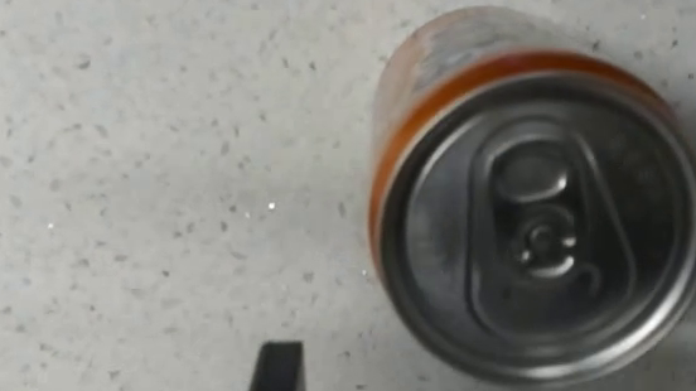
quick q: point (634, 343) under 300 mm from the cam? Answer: Yes.
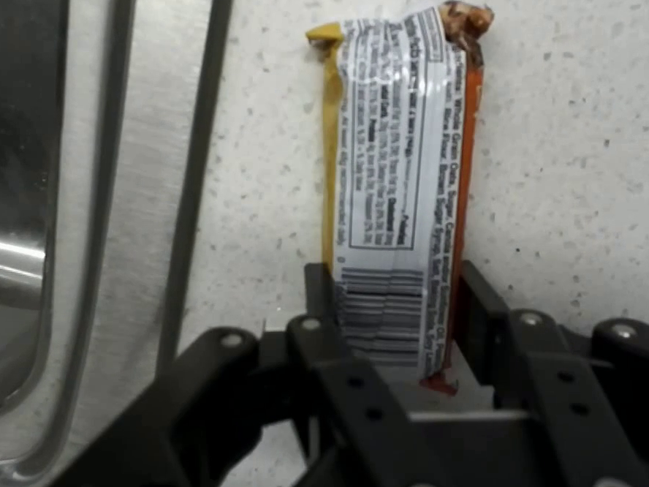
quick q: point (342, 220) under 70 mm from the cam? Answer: No.
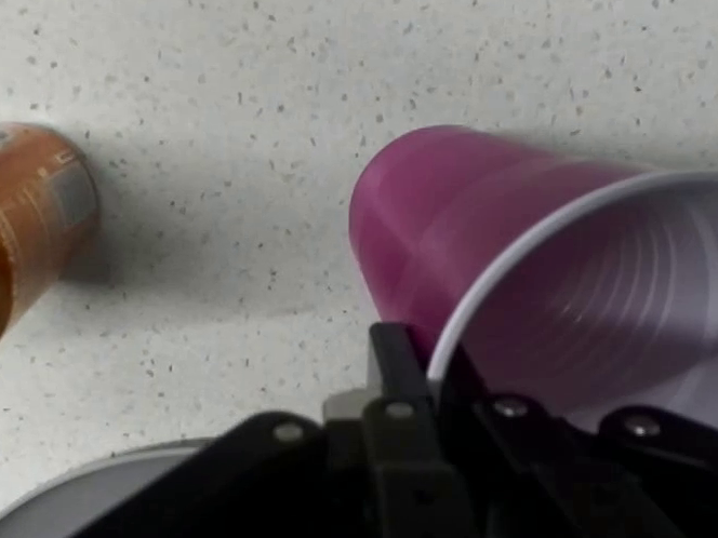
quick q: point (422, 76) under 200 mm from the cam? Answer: No.
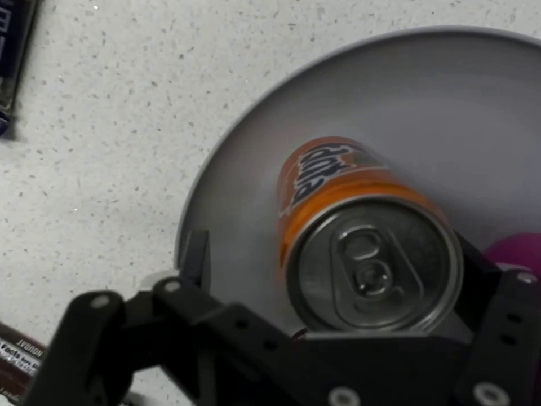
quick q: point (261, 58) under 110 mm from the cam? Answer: No.
